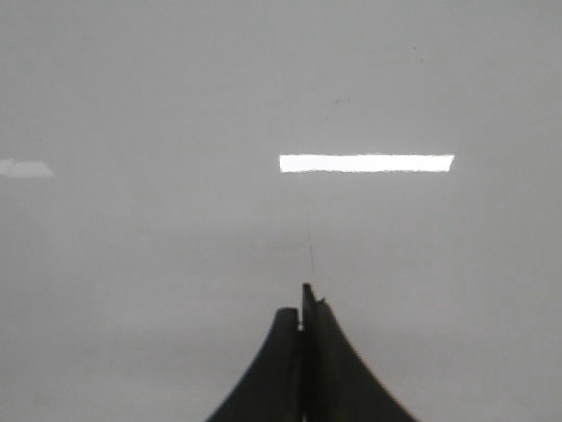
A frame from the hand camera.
What's the depth to the spot at <477, 280>? Answer in a sentence.
The camera is separated from the spot at <477, 280> by 31.1 centimetres.
How distant is the spot at <206, 196> from the spot at <350, 382>? Answer in a sentence.
The distance from the spot at <350, 382> to the spot at <206, 196> is 25.4 centimetres.
which one is more distant the spot at <350, 382> or the spot at <477, 411>
Answer in a sentence.
Of the spot at <350, 382> and the spot at <477, 411>, the one sitting further away is the spot at <477, 411>.
